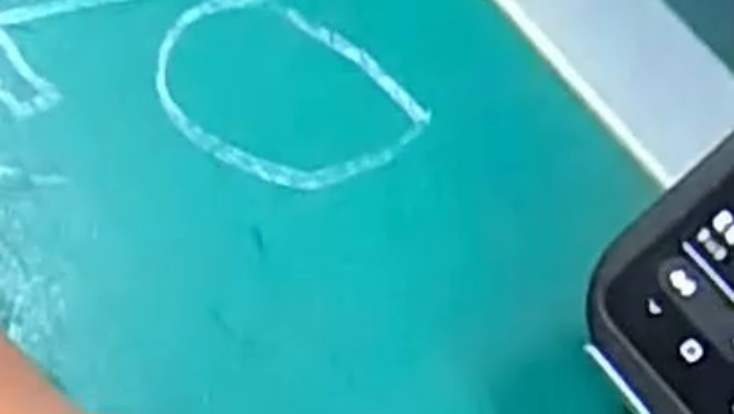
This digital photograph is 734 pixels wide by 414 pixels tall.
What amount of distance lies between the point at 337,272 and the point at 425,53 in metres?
0.066

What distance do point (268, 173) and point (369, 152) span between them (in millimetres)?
26

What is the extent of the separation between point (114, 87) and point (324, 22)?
57 millimetres

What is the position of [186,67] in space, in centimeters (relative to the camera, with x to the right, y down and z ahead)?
(-4.7, -3.6, 32.4)

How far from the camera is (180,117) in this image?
0.316 meters

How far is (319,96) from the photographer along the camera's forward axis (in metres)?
0.318

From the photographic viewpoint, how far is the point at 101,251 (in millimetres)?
300

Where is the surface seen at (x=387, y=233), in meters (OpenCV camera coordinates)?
(0.005, 0.006, 0.305)

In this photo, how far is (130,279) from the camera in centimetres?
29.7

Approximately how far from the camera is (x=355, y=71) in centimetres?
32.4

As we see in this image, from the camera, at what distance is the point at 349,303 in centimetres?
29.7

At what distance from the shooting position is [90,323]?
292 mm

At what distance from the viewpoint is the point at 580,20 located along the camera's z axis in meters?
0.339

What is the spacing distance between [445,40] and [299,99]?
0.043 metres

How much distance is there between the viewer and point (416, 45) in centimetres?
32.8

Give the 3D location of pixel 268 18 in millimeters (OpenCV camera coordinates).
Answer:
(-26, -50, 330)

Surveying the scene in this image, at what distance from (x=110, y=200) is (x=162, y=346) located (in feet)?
0.128
